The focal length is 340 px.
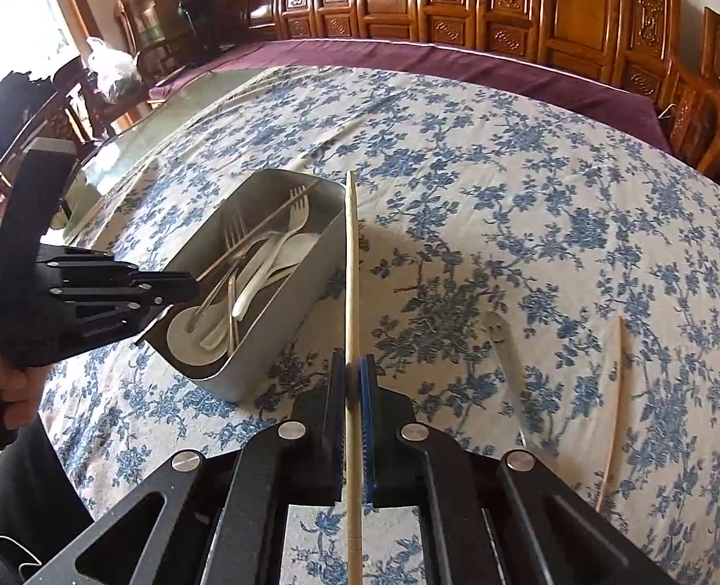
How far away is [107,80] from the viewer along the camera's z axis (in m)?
1.156

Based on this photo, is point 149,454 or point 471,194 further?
point 471,194

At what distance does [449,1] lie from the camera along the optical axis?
81.2 centimetres

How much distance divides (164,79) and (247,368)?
166.2 centimetres

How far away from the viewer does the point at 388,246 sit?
0.314 meters

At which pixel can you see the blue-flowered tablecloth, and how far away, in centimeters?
(574, 218), 30.3 centimeters

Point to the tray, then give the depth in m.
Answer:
(249, 361), 0.229 m

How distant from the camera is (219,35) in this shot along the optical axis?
132.7 cm

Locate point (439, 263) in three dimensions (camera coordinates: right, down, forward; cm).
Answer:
(7.1, -2.5, 29.5)

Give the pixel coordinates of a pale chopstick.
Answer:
(352, 267)

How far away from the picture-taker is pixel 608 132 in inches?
15.19

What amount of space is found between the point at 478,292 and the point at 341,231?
12.7 cm

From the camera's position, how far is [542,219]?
30.7 cm

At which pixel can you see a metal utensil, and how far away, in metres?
[504, 345], 0.246 metres

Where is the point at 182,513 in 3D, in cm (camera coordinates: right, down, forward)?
(-3.4, 4.3, 4.8)

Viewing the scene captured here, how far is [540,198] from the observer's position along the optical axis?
0.324 meters

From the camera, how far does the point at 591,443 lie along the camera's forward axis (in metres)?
0.190

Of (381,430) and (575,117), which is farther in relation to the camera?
(575,117)

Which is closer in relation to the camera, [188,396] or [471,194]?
[188,396]

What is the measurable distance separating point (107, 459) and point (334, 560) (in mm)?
226

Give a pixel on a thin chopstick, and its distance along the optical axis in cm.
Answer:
[616,405], 20.0 cm

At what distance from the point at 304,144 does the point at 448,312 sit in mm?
313
